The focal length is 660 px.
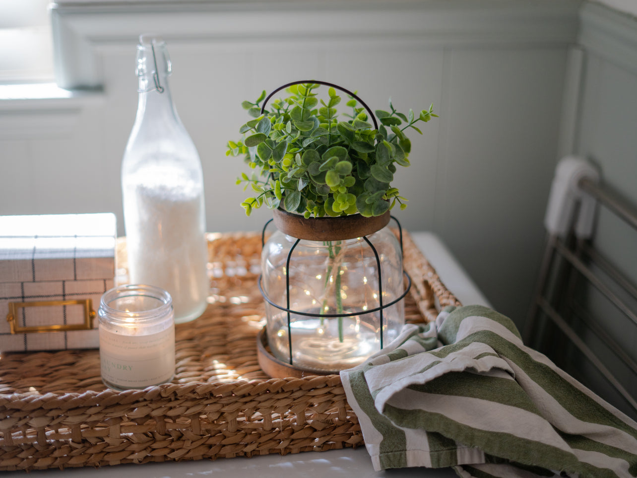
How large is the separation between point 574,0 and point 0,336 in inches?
41.2

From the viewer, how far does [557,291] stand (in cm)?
124

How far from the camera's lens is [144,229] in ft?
2.87

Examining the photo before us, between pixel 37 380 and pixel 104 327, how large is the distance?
0.13 meters

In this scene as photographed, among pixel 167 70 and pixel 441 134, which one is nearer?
pixel 167 70

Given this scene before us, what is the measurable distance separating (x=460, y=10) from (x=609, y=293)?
0.53 metres

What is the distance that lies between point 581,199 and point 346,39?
0.50 m

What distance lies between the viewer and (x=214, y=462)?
0.68m

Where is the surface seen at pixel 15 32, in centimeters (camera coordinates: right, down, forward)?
(-54, -37, 117)

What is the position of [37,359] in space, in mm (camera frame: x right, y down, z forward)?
(-350, 151, 827)

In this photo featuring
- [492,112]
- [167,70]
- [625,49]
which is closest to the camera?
[167,70]

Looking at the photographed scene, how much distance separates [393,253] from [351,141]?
169mm

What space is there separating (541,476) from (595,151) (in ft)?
2.27

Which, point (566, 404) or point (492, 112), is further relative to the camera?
point (492, 112)

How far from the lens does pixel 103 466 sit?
0.67m

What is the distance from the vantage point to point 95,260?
820 mm

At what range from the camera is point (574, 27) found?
1.16m

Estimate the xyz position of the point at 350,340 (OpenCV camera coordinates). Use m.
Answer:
(0.04, 0.12, 0.79)

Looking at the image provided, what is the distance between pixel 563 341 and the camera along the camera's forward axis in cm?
124

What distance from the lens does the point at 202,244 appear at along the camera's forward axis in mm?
923

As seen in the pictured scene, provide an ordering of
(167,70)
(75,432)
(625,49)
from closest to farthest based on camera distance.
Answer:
(75,432)
(167,70)
(625,49)

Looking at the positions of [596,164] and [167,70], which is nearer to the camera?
[167,70]

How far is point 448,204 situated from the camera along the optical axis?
50.1 inches
